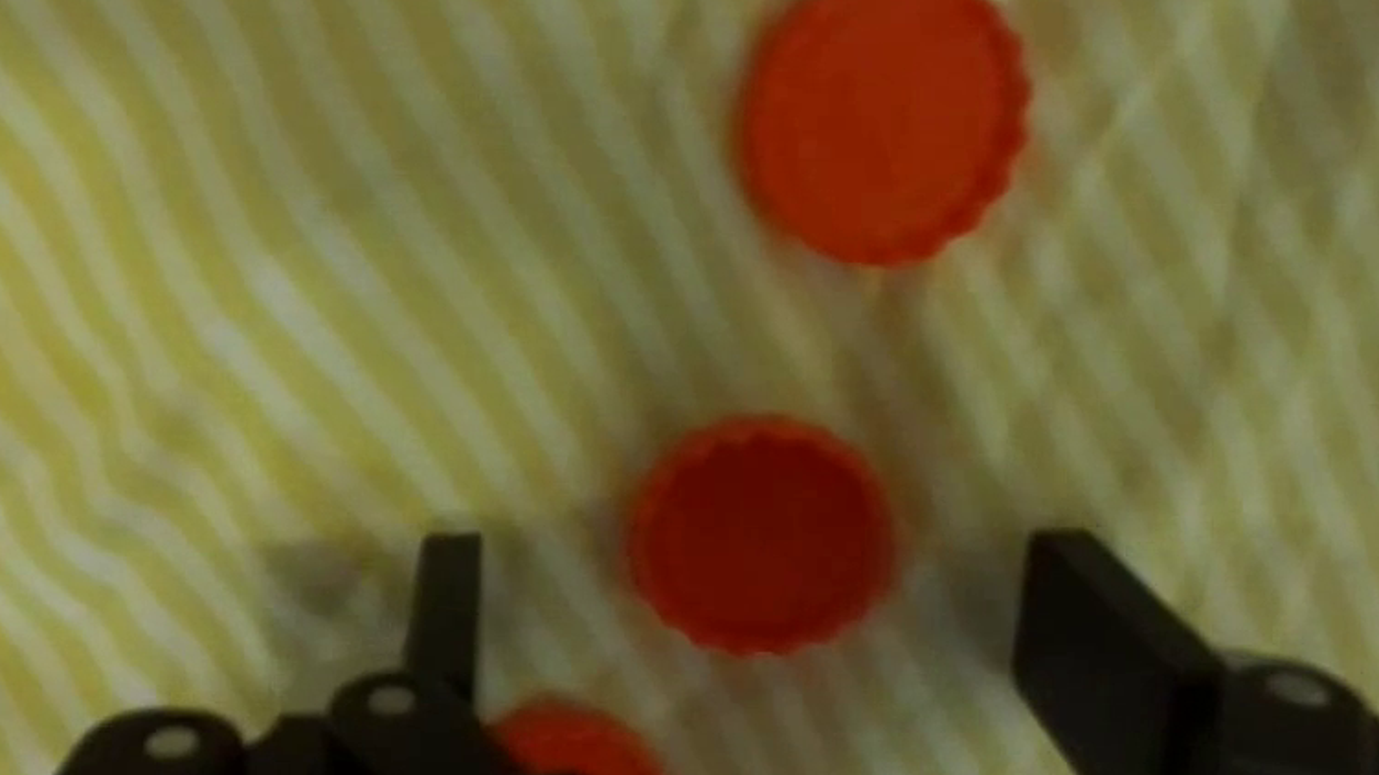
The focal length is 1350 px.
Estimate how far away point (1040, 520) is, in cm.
15.5
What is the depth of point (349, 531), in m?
0.155
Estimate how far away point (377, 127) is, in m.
0.142
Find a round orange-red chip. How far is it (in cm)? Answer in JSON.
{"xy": [887, 87], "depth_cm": 13.9}
